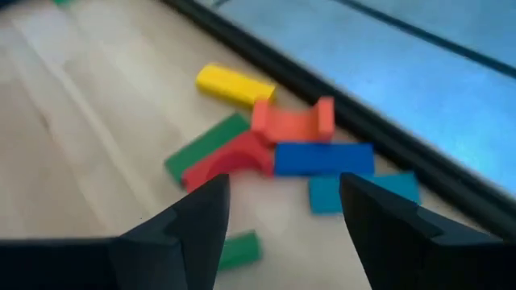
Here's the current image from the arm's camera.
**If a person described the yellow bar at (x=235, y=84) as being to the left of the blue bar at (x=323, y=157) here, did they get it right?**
yes

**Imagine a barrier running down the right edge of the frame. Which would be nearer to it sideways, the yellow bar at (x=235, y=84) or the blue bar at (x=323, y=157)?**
the blue bar

